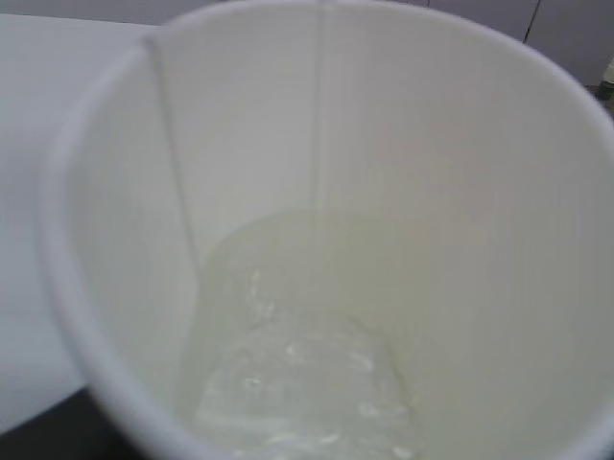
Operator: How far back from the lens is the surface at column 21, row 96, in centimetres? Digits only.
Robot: 35
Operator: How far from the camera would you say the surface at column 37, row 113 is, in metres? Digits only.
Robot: 0.34
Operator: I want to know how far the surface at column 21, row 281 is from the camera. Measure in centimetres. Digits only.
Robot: 24
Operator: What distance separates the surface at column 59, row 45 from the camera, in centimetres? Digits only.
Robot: 42
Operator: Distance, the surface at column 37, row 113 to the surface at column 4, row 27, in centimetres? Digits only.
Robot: 16
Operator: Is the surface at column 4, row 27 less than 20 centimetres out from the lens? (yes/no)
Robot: no
